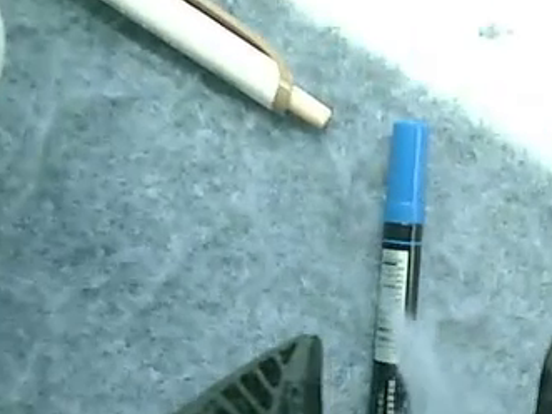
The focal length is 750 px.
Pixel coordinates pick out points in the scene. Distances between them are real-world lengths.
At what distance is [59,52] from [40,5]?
0.040ft

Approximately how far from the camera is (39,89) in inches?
7.80

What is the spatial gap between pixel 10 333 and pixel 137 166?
5.2 centimetres

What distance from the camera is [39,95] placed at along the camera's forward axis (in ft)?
0.65

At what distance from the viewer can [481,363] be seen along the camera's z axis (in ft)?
0.64

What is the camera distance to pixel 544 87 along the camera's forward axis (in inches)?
7.52

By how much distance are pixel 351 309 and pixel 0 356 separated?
0.291 feet

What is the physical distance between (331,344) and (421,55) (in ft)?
0.26

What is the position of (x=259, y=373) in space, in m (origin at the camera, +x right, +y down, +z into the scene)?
(-0.003, 0.026, 0.118)

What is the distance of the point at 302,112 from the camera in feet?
0.62

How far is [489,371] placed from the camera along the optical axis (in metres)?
0.19

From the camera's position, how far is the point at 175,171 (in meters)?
0.20

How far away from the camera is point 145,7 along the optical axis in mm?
188

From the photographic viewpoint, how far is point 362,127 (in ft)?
0.64

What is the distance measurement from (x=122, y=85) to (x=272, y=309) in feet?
0.22

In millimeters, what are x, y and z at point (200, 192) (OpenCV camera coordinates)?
(-19, -4, 197)

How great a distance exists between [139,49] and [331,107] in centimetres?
5.0

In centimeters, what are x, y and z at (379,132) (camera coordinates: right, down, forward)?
(2.7, -1.9, 19.4)
